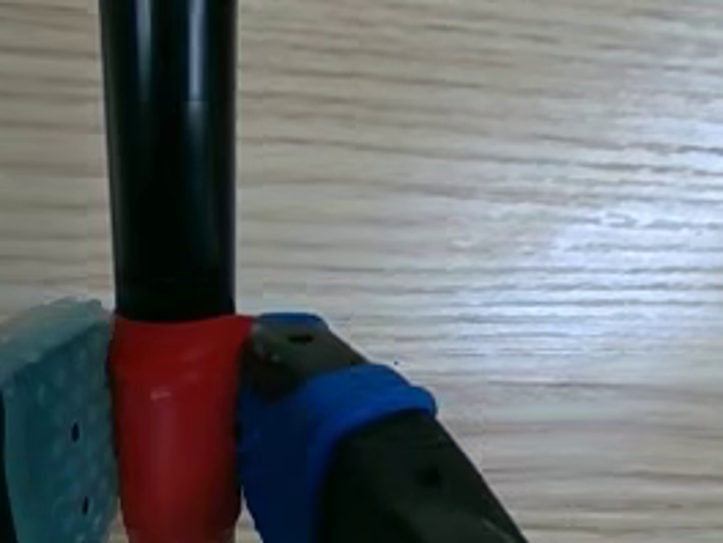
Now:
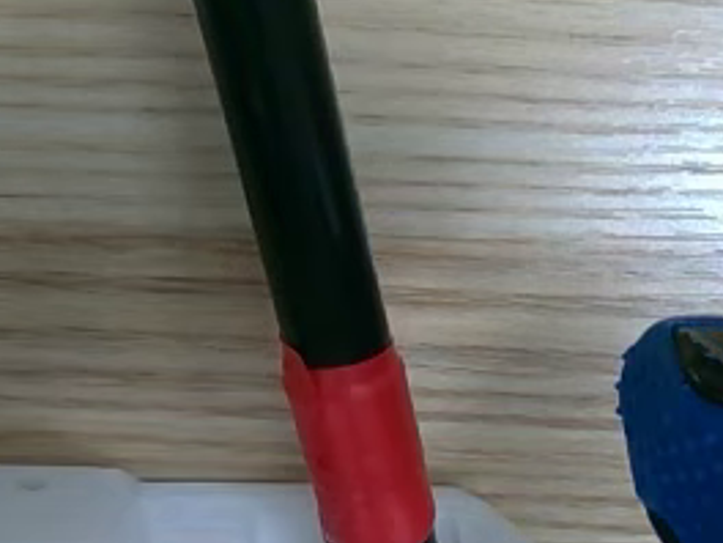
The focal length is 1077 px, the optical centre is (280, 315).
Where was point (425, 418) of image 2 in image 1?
hidden
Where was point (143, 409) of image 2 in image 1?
hidden
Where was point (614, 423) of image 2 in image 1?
hidden
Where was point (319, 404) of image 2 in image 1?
moved
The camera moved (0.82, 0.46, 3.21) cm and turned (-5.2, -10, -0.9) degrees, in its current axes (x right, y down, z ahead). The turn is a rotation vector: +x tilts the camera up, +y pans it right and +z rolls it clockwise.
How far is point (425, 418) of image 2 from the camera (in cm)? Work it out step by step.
Match in image 1: hidden, so can't triangulate
Depth by eye ≈ 15.3 cm
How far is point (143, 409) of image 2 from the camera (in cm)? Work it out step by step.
Match in image 1: hidden, so can't triangulate
Depth by eye ≈ 14.7 cm
